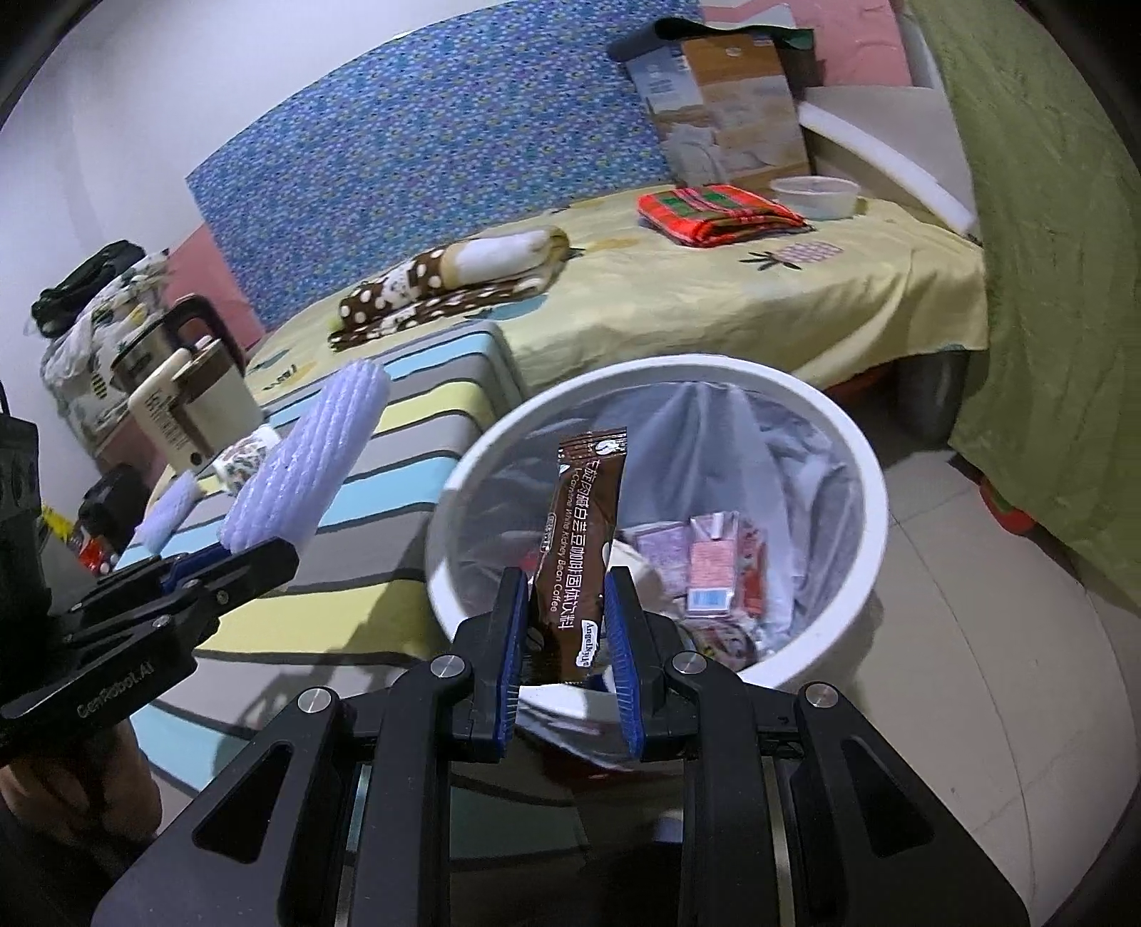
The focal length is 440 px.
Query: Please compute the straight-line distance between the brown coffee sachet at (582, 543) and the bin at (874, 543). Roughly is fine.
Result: Around 5 in.
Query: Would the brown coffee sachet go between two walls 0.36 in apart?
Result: No
